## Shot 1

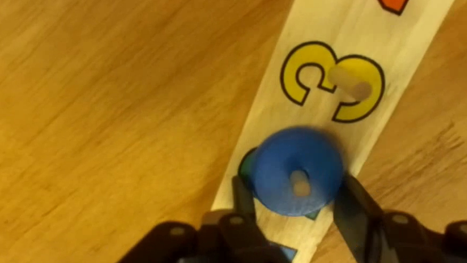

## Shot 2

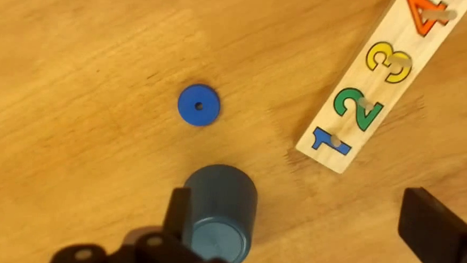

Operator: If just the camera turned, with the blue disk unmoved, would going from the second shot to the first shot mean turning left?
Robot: yes
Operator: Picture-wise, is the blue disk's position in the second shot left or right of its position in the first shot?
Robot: left
